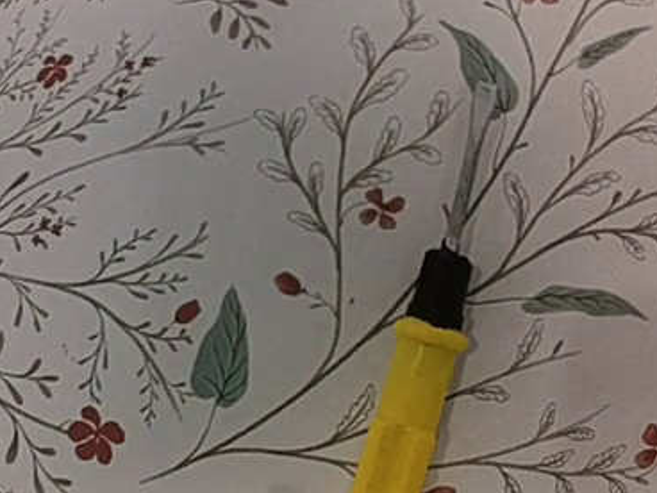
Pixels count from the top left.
[request] Distance, the spot at pixel (x=491, y=25) to the spot at pixel (x=261, y=417) (millimeters)?
[reply] Around 133mm.
[request] What's the front-to-back distance from the spot at pixel (x=509, y=479) to the spot at pixel (x=424, y=52), relative to the camera (millimeters)?
[reply] I'd say 25mm.
[request] The spot at pixel (x=261, y=417) closer than 80mm to the lens?
[reply] No
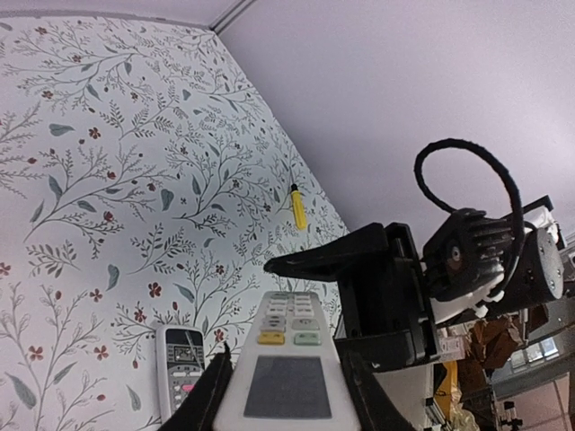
[request] Distance, the spot at pixel (x=516, y=144) to the spot at pixel (x=521, y=145) (millimeters)?
[reply] Around 16mm.
[request] The spot at pixel (x=344, y=250) closer than 100mm to the lens?
[reply] No
